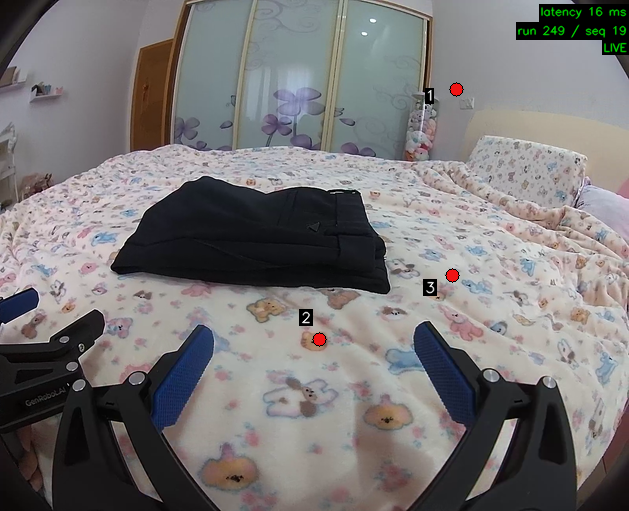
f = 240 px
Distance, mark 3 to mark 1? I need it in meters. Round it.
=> 1.99
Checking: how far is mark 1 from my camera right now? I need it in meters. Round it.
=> 1.36
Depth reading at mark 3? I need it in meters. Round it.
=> 0.28
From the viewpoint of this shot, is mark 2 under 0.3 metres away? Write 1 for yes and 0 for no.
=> 1
